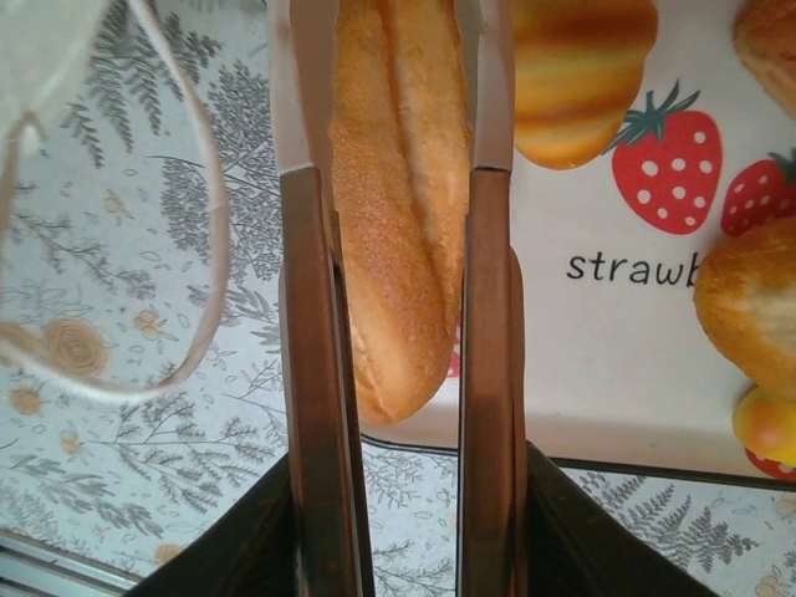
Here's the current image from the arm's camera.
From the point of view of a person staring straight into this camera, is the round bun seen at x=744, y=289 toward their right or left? Left.
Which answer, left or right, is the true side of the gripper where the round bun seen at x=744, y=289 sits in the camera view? Right.
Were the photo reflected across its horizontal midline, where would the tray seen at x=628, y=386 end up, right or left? Right.
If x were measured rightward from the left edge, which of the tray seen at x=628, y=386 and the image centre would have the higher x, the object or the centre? The object.
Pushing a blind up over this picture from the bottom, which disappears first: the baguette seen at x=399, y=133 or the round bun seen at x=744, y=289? The round bun.
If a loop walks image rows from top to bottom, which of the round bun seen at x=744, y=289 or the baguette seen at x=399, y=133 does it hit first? The baguette.
